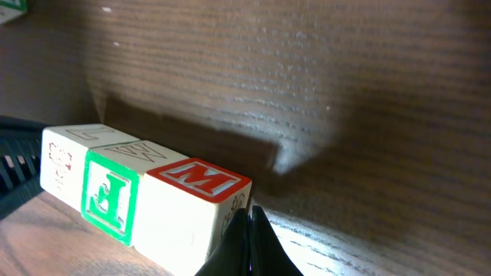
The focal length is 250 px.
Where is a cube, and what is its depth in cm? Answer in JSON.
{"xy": [193, 192], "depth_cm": 8.3}
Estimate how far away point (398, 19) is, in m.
0.079
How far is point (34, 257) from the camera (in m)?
0.178
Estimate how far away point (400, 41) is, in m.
0.079
